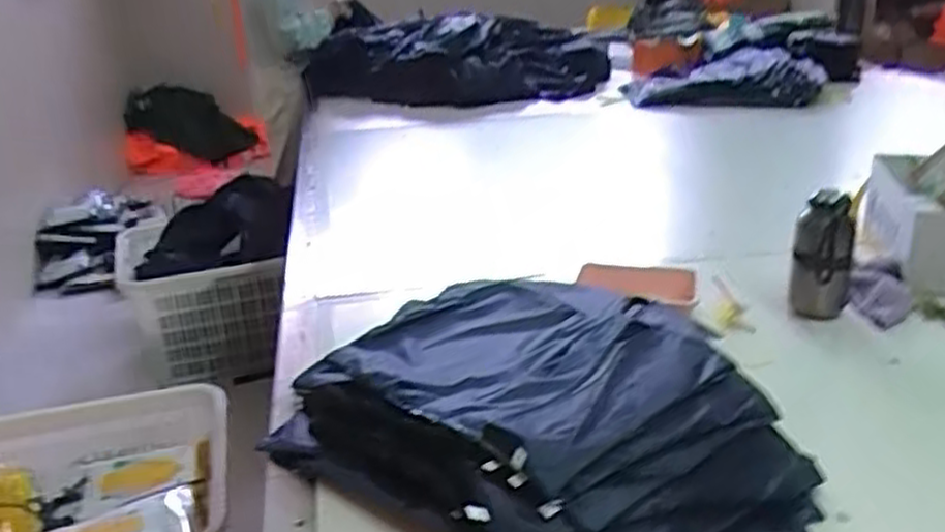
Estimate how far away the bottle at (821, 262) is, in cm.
105.8
